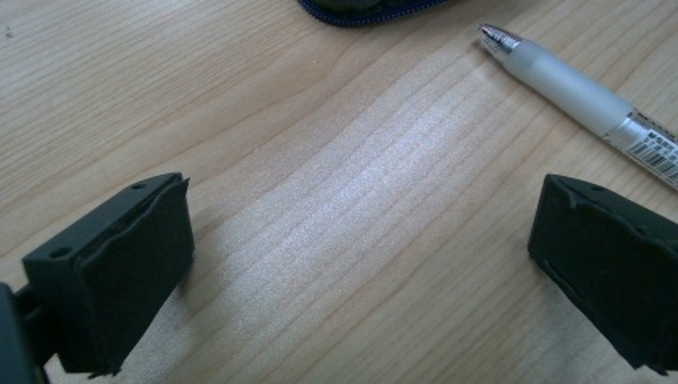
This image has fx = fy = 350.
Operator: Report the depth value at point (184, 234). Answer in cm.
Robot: 8.2 centimetres
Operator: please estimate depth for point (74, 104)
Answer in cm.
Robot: 11.5 centimetres
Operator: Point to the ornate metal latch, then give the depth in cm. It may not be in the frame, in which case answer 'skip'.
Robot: skip
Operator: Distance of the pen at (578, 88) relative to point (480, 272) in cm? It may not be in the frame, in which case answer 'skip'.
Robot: 6.7 centimetres
